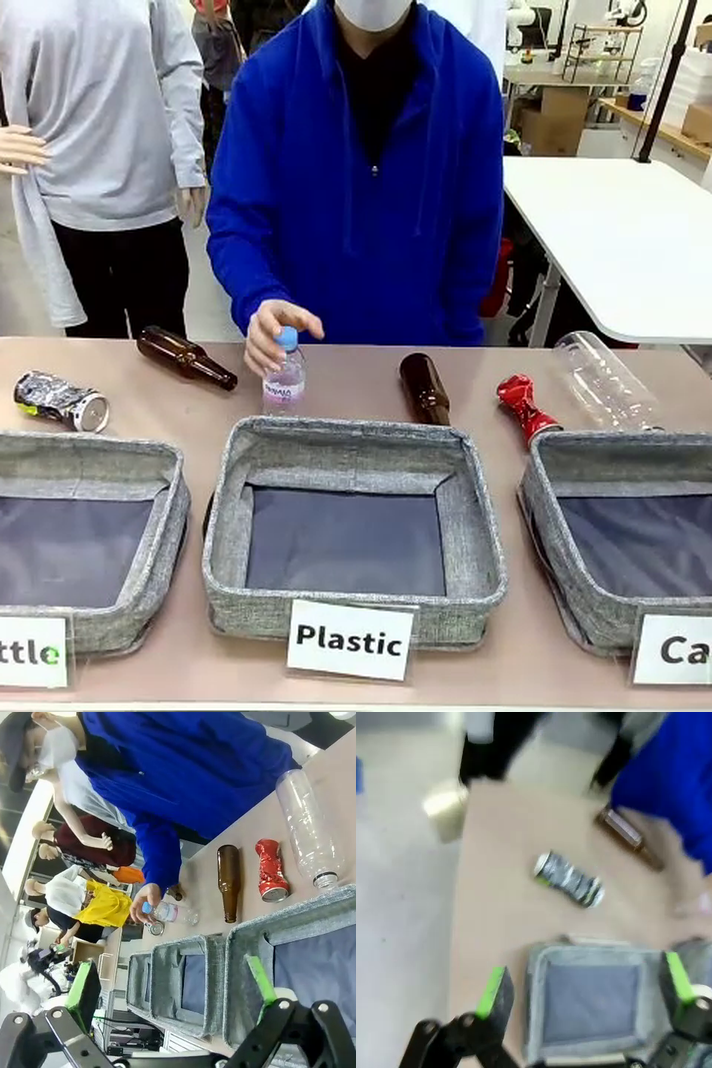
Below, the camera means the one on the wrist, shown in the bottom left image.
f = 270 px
> How far into the scene is the red can at (271, 869), counting from the camera (cm)? Return JSON.
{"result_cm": 50.7}
> Report the depth value at the point at (155, 1015). Use cm. Return JSON.
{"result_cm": 73.8}
> Please identify which of the point at (271, 874) and the point at (3, 842) is nearest the camera. Return JSON.
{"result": "point at (271, 874)"}
> Which would the camera see as farther away: the point at (24, 853) or the point at (123, 791)? Return JSON.
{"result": "point at (24, 853)"}
> Can you see whether the point at (147, 998) or the point at (114, 920) is farther from the camera? Return JSON.
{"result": "point at (114, 920)"}
> In three-dimensional space, how far apart are the point at (271, 874) and the red can at (271, 869) (cm)? Return JSON.
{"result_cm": 1.2}
